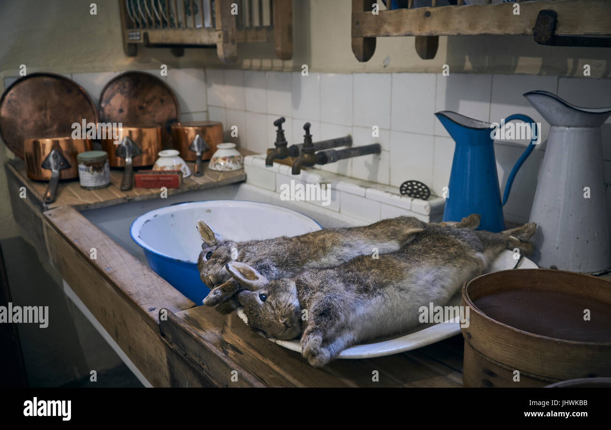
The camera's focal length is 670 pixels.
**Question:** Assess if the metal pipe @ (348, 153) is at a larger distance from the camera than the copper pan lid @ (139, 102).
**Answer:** Nope

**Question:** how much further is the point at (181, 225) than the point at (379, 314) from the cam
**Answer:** 2.3 ft

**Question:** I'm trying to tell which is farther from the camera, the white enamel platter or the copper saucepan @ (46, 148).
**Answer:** The copper saucepan

